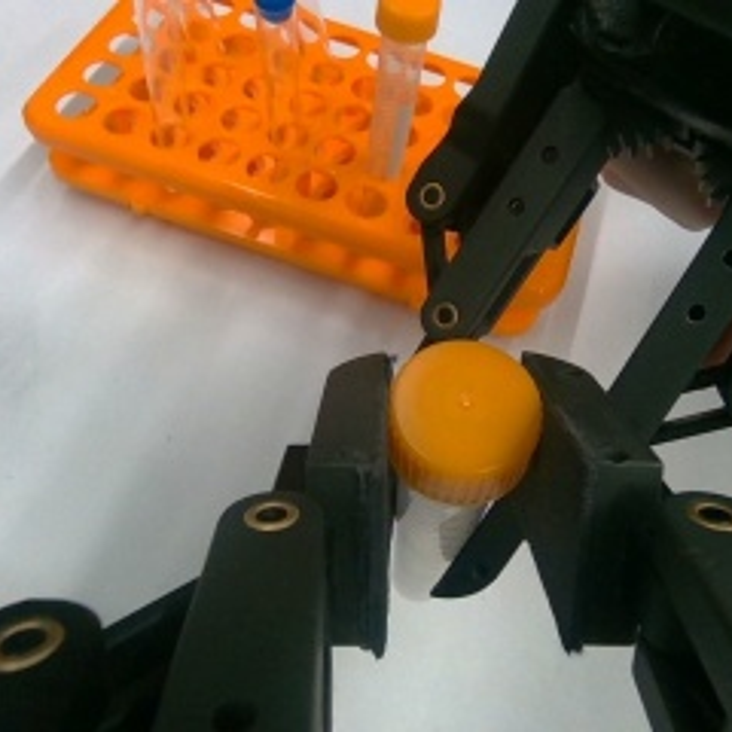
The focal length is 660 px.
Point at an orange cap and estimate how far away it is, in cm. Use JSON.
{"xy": [468, 401], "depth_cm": 8.0}
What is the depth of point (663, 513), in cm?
7.3
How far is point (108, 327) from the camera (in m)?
0.290
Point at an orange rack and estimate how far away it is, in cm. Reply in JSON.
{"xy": [272, 190], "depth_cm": 27.4}
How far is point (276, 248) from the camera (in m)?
0.299
